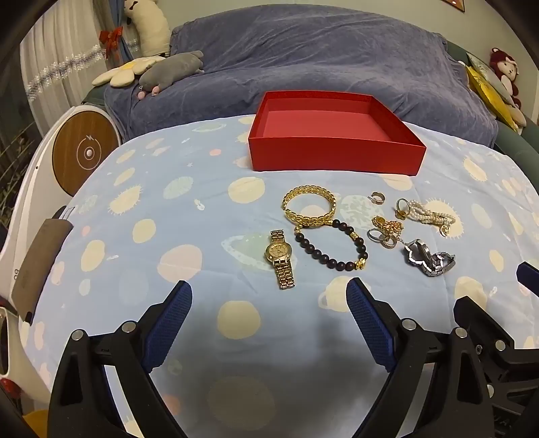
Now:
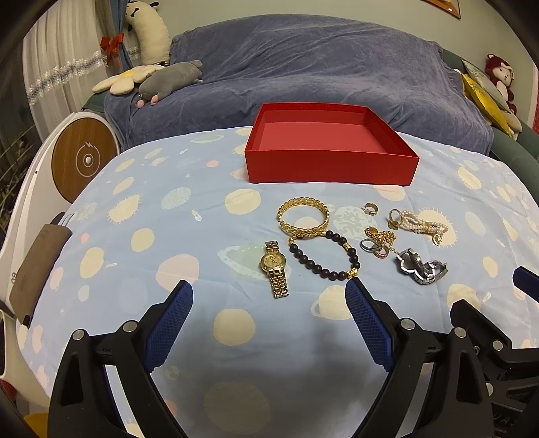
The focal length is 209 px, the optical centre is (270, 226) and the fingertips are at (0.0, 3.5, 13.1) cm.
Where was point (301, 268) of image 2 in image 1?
[308, 258]
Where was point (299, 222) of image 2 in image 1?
[305, 211]
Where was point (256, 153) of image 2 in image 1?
[260, 141]
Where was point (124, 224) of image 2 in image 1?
[125, 215]
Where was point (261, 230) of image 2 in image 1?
[266, 219]
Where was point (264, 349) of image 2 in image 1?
[269, 343]
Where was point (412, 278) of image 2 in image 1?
[420, 270]
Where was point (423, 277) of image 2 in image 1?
[431, 269]
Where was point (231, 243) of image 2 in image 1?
[235, 233]
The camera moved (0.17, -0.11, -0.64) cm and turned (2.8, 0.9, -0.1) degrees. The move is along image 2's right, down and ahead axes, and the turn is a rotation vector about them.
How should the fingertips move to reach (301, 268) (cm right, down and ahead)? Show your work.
Match in image 1: (308, 258)
Lens distortion: small
Without the rotation = (308, 258) rotated by (-2.8, -0.9, 0.1) degrees = (305, 269)
Disparity in x = 305 − 301 = 4 px, too small to triangulate
Estimated depth ≈ 18.9 cm
Right of the camera = (x − centre x) × depth ÷ focal length = (301 − 270) × 18.9 ÷ 209 = 2.8 cm
Down from the camera = (y − centre y) × depth ÷ focal length = (268 − 226) × 18.9 ÷ 209 = 3.8 cm
From the fingertips = (right, down, depth) − fingertips = (2.8, 3.8, 18.9) − (0.0, 3.5, 13.1) = (2.8, 0.3, 5.8) cm
Between the fingers? no
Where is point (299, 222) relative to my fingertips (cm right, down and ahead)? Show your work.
Match in image 1: (305, 211)
Lens distortion: small
Without the rotation = (305, 211) rotated by (-2.8, -0.9, 0.1) degrees = (302, 221)
Disparity in x = 302 − 299 = 3 px, too small to triangulate
Estimated depth ≈ 22.7 cm
Right of the camera = (x − centre x) × depth ÷ focal length = (299 − 270) × 22.7 ÷ 209 = 3.1 cm
Down from the camera = (y − centre y) × depth ÷ focal length = (222 − 226) × 22.7 ÷ 209 = -0.4 cm
From the fingertips = (right, down, depth) − fingertips = (3.1, -0.4, 22.7) − (0.0, 3.5, 13.1) = (3.1, -3.9, 9.6) cm
Between the fingers? no
